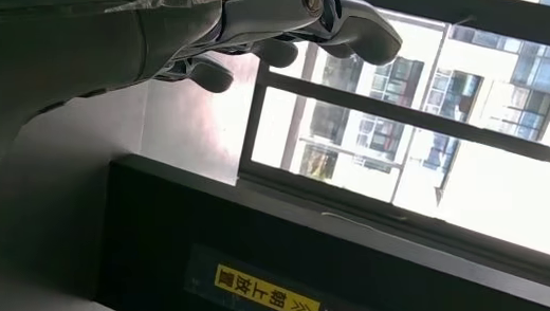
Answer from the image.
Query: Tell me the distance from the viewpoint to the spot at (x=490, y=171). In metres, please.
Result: 2.042 metres
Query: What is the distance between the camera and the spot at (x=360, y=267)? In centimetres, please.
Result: 32.7 centimetres
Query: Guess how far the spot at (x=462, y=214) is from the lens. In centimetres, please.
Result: 210.9 centimetres
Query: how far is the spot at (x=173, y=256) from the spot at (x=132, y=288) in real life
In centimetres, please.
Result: 5.4 centimetres
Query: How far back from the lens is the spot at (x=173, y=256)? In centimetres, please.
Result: 37.4 centimetres
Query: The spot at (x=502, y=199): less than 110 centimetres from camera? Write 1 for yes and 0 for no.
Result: 0
